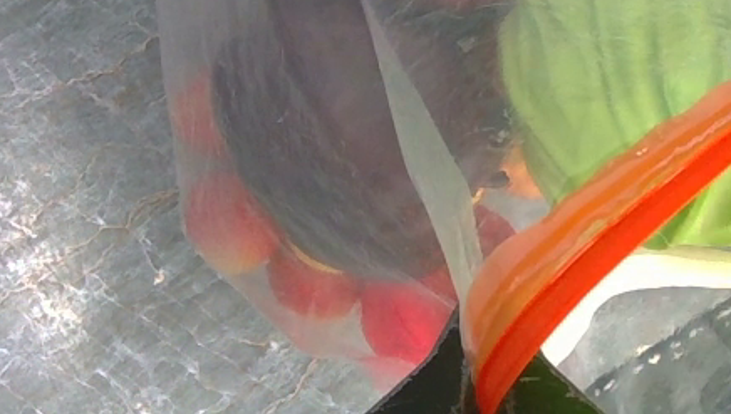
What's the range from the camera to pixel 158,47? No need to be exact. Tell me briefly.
31 cm.
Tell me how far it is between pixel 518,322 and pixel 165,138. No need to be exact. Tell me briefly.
About 25 cm.
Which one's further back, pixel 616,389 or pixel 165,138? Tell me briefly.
That's pixel 616,389.
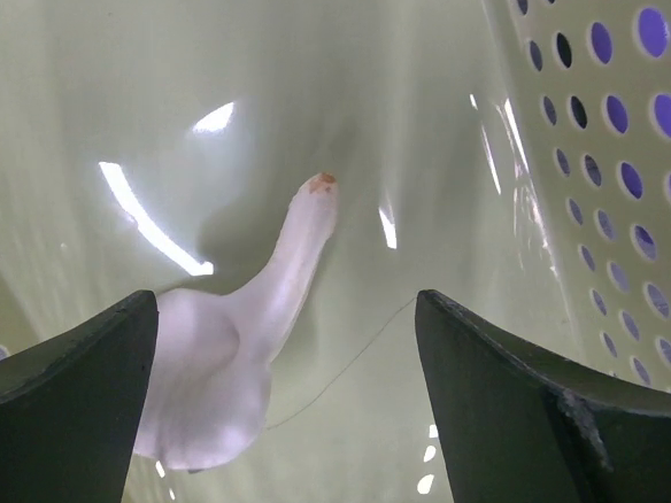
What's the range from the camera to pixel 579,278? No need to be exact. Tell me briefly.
17 cm.
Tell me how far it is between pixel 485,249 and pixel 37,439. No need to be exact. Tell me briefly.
About 14 cm.
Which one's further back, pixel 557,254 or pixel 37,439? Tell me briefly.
That's pixel 557,254.
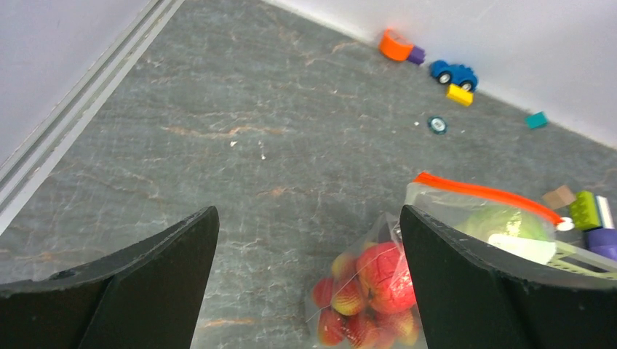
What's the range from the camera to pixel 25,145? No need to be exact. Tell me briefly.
40 cm.
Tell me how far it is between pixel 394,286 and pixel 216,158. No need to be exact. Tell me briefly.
About 29 cm.
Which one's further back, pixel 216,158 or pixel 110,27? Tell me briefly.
That's pixel 110,27.
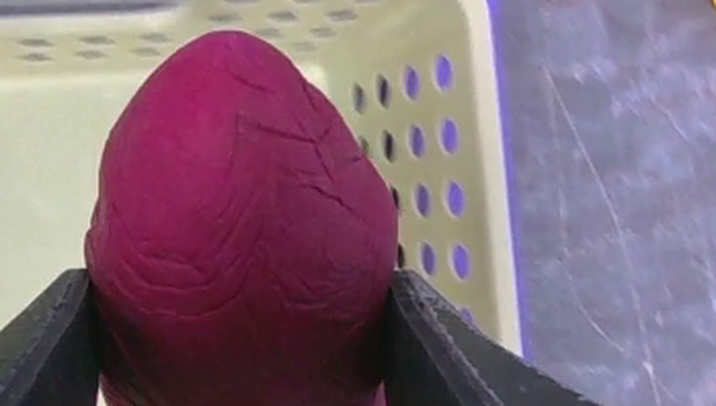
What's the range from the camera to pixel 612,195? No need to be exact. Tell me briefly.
31 cm.
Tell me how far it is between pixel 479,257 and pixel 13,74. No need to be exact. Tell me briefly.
About 13 cm.
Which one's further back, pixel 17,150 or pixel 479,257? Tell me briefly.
That's pixel 17,150.
